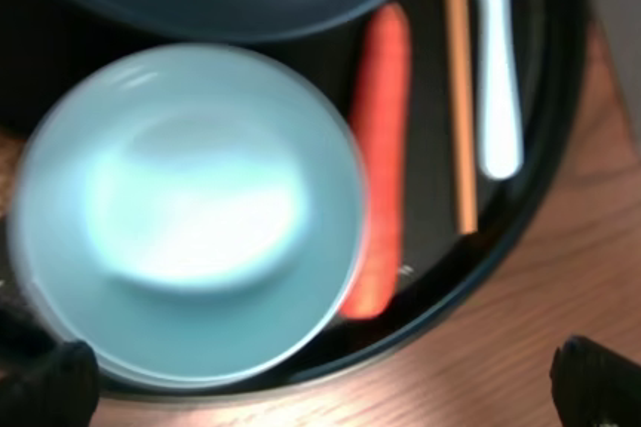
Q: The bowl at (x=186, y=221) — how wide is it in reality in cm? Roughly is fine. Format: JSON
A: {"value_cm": 12}
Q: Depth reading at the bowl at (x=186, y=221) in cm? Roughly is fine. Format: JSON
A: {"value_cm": 21}
